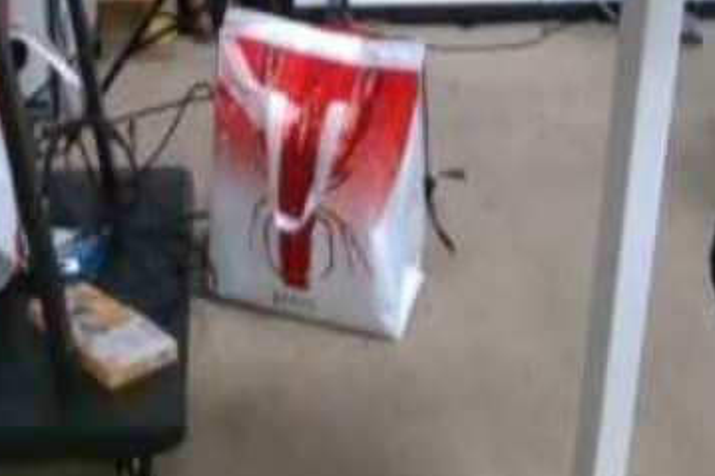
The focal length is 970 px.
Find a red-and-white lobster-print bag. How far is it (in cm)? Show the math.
Position in the image: (321, 104)
Opposite edges: (214, 169), (423, 177)
Size in the image = √((423 − 214)² + (177 − 169)²) = 209 px
True size ≈ 28.7 cm
Depth = focal length × true size ÷ size in the image = 970 × 28.7 ÷ 209 = 133.2 cm
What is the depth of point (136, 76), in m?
2.41
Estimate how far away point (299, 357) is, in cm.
129.0
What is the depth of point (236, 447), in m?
1.12
